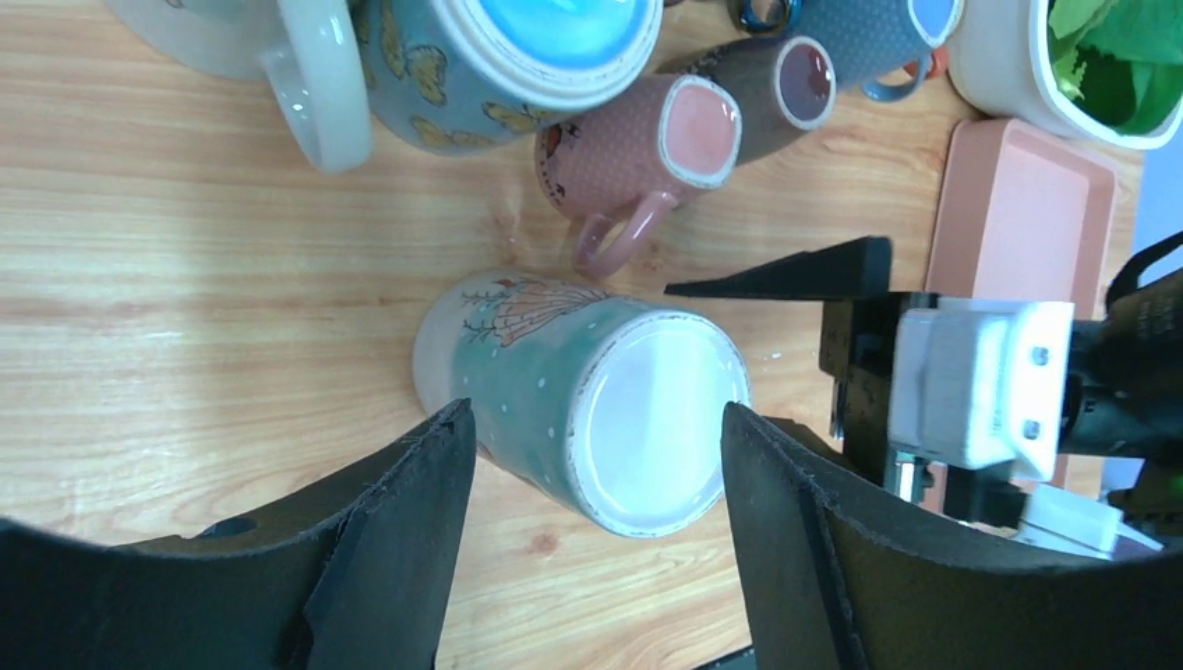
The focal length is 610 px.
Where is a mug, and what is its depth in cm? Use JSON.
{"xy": [601, 376], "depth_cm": 17.3}
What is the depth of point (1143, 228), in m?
0.736
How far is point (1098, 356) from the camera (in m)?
0.209
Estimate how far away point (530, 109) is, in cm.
19.3
